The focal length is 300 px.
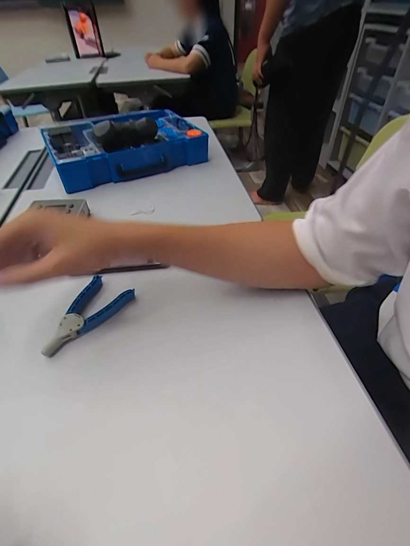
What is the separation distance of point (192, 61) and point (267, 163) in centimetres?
62.8

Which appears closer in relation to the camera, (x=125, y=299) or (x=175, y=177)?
(x=125, y=299)

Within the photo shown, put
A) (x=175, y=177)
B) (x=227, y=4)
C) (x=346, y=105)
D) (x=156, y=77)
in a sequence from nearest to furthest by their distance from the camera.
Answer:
(x=175, y=177) < (x=156, y=77) < (x=346, y=105) < (x=227, y=4)

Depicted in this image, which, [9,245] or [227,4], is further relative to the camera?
[227,4]

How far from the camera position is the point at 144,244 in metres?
0.352

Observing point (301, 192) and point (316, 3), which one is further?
point (301, 192)

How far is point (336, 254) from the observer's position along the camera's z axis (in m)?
0.367

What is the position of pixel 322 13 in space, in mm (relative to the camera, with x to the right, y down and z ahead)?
(439, -973, 1110)

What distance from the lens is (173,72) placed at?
1.468 metres

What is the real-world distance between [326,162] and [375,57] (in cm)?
58.9

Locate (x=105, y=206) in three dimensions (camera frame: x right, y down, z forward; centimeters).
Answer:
(-22.8, -15.2, 67.8)

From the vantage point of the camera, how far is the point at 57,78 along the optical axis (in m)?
1.484

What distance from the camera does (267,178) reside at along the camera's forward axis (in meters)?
1.614

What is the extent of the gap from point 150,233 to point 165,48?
190.4cm

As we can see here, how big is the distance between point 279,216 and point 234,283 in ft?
2.442

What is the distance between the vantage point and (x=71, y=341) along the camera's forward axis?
37.0cm

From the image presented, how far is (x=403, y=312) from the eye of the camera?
1.069 feet

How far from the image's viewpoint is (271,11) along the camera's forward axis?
1.101 metres

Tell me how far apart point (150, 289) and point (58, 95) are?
157.2cm

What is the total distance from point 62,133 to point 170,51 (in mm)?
1479

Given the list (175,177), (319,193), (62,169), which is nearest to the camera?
(62,169)

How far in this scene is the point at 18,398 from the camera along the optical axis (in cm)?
32.6

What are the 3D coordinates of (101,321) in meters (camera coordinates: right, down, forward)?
(-0.136, 0.064, 0.389)
